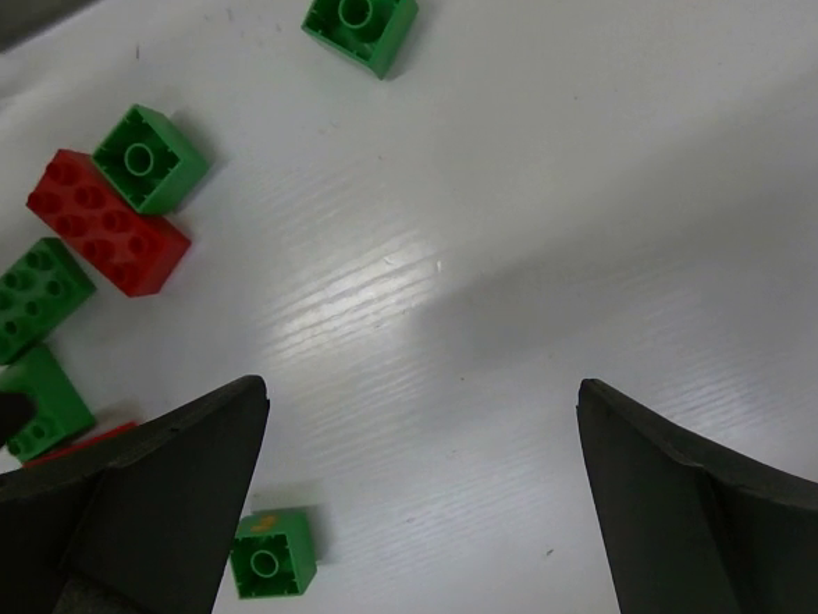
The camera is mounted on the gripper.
1. If you read the photo like a line of English text, does the red long lego @ (x=137, y=252) come before or after the middle?
A: after
B: before
B
2. In a coordinate system for this image where y increases upward, would the red long lego @ (x=137, y=252) get a lower y value than the dark green lego @ (x=365, y=25)?
A: no
B: yes
B
3. If the dark green lego @ (x=365, y=25) is towed to the right on screen, is it being pulled toward the red long lego @ (x=137, y=252)?
A: yes
B: no
B
4. Measuring how far the dark green lego @ (x=365, y=25) is from the green brick @ (x=46, y=284), with the tape's end hooked on the dark green lego @ (x=365, y=25), which way does the tape run across the photo: right or left?
A: left
B: right
A
5. Ranking the objects by how close they appear to the image's bottom edge, closest first, does the dark green lego @ (x=365, y=25) rank above the red long lego @ (x=137, y=252)?
A: yes
B: no
B
